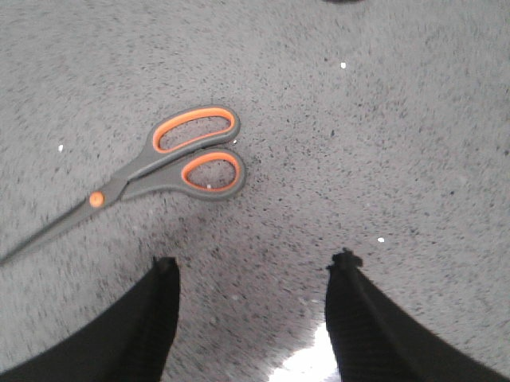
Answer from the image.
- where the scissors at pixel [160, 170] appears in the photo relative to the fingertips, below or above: above
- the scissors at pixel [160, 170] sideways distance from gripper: left 6.9 centimeters
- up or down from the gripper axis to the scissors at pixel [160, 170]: down
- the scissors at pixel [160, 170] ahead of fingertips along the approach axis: 18.3 centimeters
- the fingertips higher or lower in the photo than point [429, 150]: lower
